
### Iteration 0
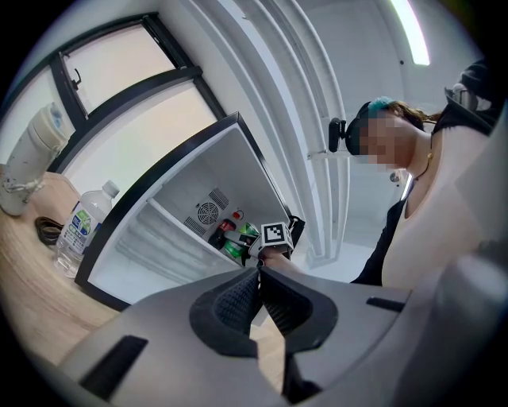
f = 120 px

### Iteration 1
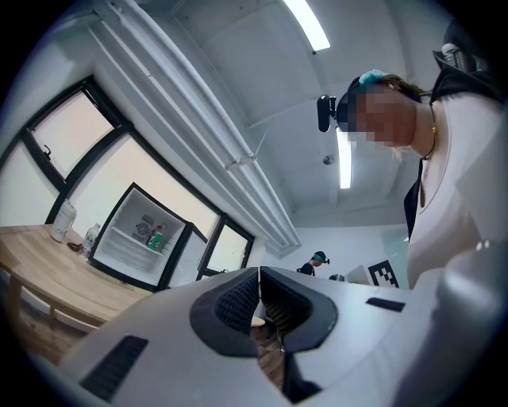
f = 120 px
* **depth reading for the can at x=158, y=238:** 59.6 cm
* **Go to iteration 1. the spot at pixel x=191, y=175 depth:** 124.7 cm
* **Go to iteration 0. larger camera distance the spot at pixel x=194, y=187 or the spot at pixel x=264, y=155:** the spot at pixel x=264, y=155
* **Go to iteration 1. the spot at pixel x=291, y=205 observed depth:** 349.1 cm
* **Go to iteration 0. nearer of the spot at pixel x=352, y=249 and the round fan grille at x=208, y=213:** the round fan grille at x=208, y=213
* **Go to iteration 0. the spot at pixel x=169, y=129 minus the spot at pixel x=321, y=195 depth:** -64.3 cm
